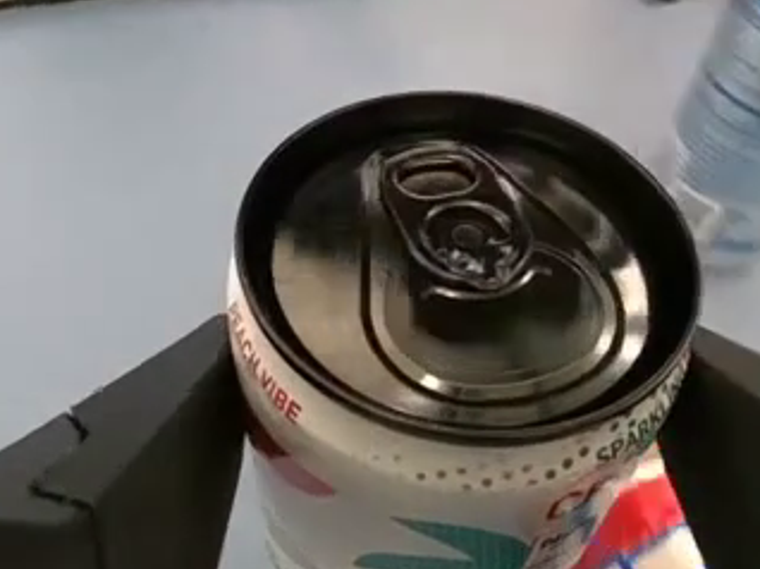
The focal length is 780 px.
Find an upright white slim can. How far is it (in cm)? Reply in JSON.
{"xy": [457, 376], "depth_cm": 8.1}
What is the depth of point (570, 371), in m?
0.082
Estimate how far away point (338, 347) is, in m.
0.083
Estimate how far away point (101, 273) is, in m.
0.300
